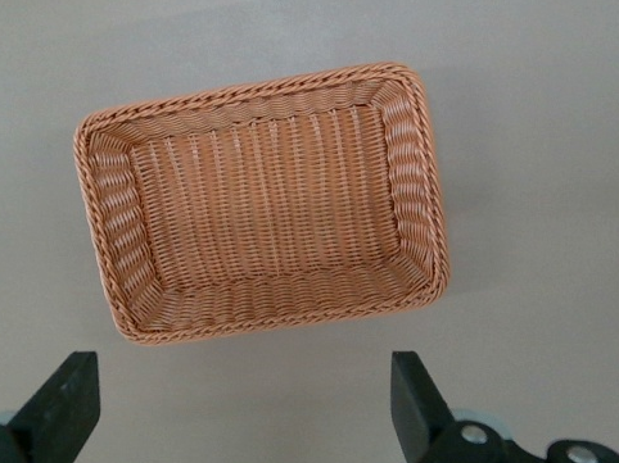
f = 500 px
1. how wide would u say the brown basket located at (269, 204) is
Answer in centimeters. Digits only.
33.8
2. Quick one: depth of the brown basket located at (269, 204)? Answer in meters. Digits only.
0.542
